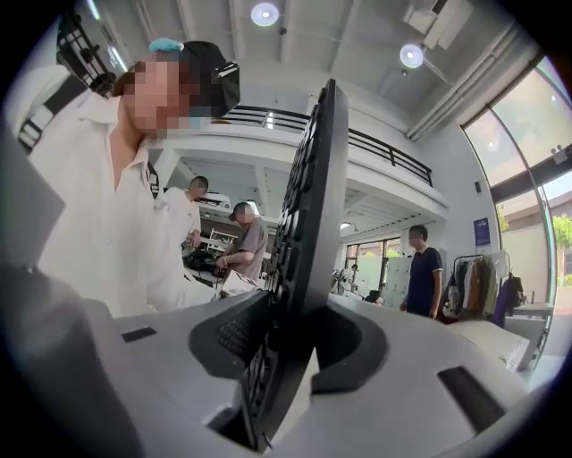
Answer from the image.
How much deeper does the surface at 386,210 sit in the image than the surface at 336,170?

around 9 feet

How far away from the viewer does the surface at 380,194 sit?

around 6 feet

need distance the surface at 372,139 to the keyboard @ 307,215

around 11 feet

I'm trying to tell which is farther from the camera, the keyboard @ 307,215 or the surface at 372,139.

the surface at 372,139

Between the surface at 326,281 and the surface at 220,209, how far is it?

around 6 feet

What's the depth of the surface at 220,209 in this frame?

around 5 feet

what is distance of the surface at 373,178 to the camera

around 6 feet

